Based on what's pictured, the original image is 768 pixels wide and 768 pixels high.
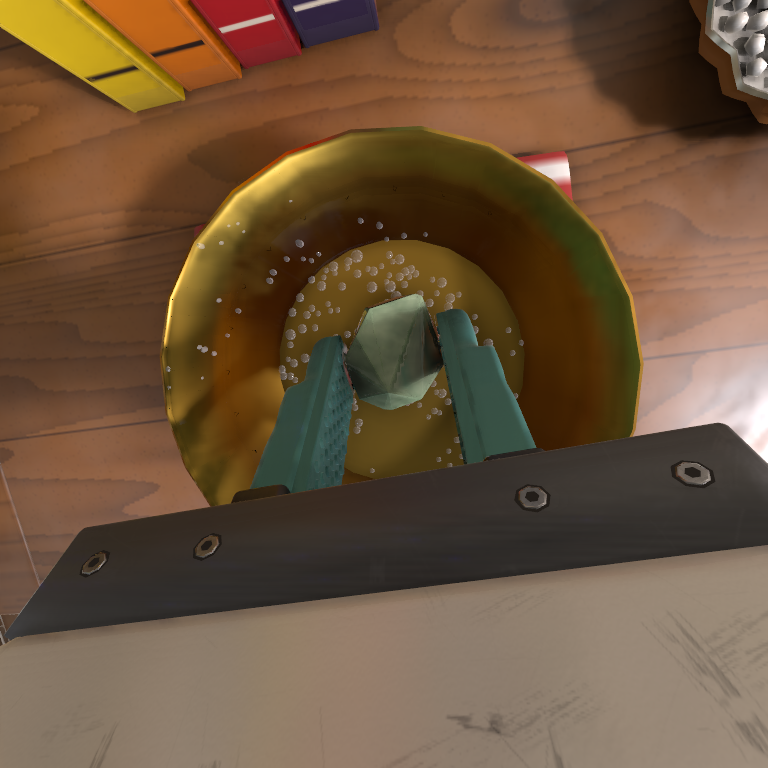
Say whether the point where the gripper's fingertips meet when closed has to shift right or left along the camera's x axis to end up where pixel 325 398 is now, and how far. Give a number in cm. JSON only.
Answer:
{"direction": "left", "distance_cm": 2.0}

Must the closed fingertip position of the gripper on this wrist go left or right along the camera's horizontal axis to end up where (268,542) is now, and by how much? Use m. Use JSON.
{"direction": "left", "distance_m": 0.021}

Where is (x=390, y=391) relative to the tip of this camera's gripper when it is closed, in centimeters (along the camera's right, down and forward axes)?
(-0.1, 1.6, -1.2)

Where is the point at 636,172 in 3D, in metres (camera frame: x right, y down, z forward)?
(0.103, -0.086, 0.167)

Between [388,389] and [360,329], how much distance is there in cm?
2.3

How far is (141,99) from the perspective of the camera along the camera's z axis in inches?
6.90

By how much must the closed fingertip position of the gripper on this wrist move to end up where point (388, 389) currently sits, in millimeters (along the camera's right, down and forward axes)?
(-2, 16, -12)

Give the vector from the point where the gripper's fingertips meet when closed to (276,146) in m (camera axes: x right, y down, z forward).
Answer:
(-0.051, -0.091, 0.029)

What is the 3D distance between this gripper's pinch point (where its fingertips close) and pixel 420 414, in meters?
0.038

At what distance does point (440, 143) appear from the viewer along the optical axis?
0.373 ft

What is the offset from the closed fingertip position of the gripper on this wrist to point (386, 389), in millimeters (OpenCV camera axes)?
(-3, 16, -12)

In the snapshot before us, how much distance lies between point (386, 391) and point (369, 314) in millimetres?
27

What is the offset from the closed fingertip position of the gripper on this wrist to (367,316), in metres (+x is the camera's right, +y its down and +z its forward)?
(-0.009, -0.010, -0.010)

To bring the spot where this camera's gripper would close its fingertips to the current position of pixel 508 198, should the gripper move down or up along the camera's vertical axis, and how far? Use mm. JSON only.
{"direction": "up", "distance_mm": 44}

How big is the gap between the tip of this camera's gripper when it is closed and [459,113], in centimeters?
10.4

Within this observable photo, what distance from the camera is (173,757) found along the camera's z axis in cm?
4.2

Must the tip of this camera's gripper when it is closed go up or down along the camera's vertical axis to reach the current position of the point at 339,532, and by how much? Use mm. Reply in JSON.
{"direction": "down", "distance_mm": 36}

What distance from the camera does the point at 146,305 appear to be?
0.202 m

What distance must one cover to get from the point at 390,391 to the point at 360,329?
0.024 m

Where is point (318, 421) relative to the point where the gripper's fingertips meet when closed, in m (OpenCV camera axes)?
(-0.021, 0.024, -0.044)
